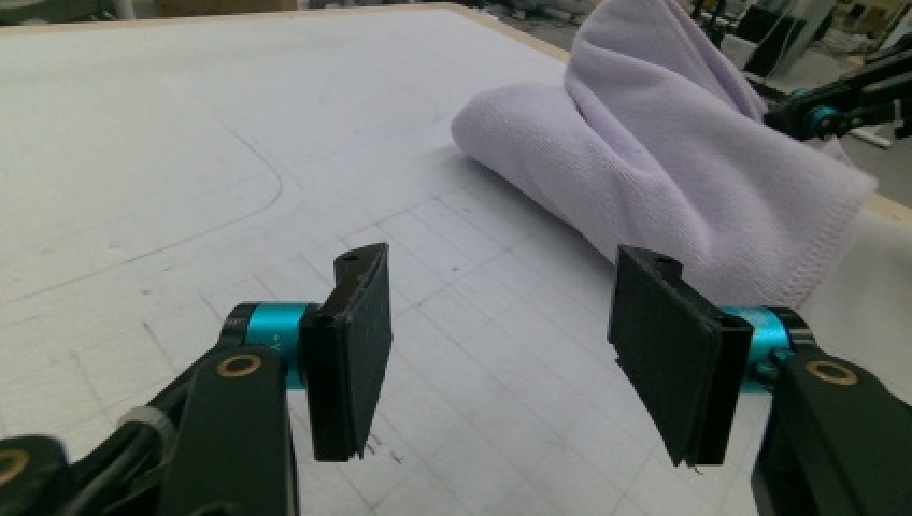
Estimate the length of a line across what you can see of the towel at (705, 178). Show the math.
Physical span ≈ 15.2 cm
Edges: (567, 75), (827, 269)
Span in pixels = √((827 - 567)² + (269 - 75)²) = 324 px
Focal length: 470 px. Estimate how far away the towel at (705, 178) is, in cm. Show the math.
Distance = focal length · physical span / span in pixels = 470 · 15.2 / 324 = 22.0 cm
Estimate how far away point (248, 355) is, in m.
0.069
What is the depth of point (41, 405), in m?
0.126
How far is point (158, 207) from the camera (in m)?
0.193
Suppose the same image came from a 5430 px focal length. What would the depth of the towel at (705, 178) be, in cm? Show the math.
Distance = focal length · physical span / span in pixels = 5430 · 15.2 / 324 = 254.7 cm
